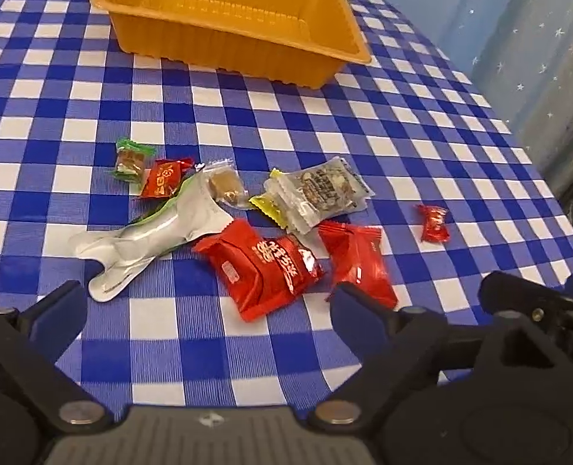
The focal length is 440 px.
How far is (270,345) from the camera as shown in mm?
262

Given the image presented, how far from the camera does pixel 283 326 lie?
0.27m

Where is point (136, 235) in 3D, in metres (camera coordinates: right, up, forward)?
(-0.089, -0.003, 0.250)

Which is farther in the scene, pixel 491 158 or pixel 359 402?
pixel 491 158

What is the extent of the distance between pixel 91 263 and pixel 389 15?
0.63 metres

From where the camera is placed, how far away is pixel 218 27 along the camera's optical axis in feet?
1.15

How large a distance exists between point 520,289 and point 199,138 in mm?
268

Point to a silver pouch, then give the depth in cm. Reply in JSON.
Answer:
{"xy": [151, 241], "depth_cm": 25.5}

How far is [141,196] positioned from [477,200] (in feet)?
1.05

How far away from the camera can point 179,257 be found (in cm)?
27.9

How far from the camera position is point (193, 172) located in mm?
299

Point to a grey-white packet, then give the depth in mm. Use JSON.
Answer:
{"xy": [316, 194], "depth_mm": 309}

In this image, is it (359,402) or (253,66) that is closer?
(359,402)

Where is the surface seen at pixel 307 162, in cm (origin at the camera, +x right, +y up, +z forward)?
(1.9, 5.9, 37.3)

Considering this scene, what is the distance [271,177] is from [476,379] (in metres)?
0.26

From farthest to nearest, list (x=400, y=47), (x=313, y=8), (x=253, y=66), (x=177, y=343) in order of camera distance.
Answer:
(x=400, y=47), (x=313, y=8), (x=253, y=66), (x=177, y=343)

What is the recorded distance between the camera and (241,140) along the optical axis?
365mm

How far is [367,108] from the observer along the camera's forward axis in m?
0.45

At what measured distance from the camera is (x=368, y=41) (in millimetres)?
556
